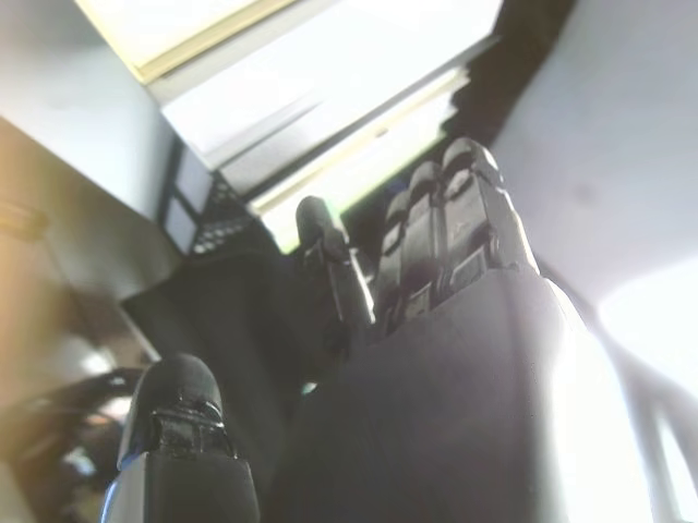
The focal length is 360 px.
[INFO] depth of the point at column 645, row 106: 231 mm
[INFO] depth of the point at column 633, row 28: 211 mm
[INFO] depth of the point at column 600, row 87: 250 mm
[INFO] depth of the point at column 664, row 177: 245 mm
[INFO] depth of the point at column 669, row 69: 207 mm
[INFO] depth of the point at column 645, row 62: 216 mm
